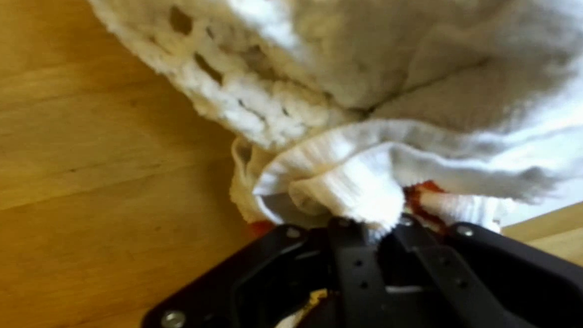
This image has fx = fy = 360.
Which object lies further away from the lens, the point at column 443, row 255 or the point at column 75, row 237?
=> the point at column 75, row 237
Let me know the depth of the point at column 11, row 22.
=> approx. 11.3 cm
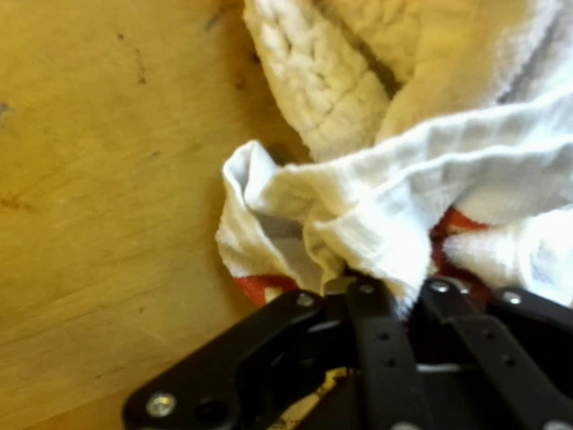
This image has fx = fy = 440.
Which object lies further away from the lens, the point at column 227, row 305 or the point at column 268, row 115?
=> the point at column 227, row 305
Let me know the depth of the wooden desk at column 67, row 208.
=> approx. 16.8 cm
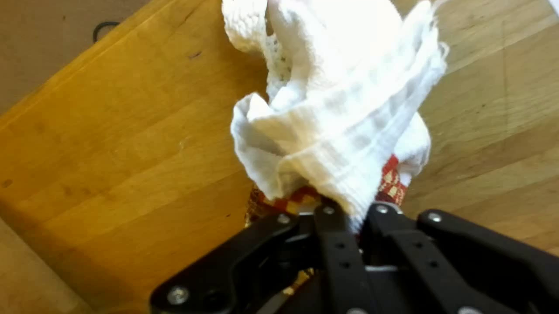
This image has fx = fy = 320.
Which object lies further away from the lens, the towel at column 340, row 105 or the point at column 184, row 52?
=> the point at column 184, row 52
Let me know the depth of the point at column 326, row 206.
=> approx. 13.1 cm
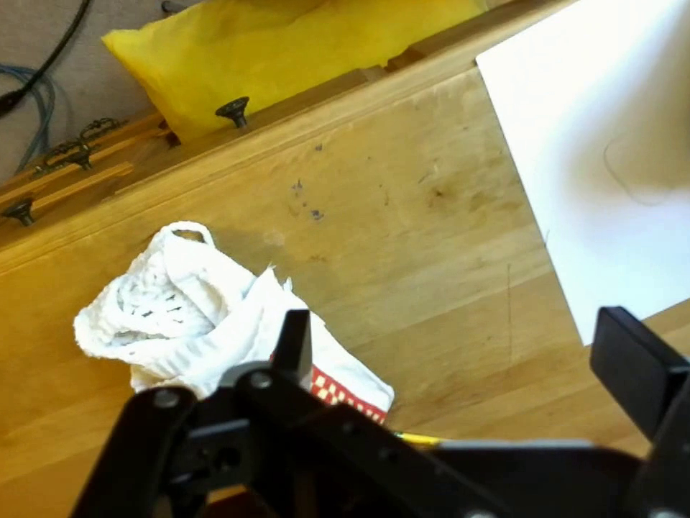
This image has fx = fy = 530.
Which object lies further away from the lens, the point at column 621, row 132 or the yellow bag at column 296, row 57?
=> the yellow bag at column 296, row 57
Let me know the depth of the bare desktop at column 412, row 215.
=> approx. 39.4 cm
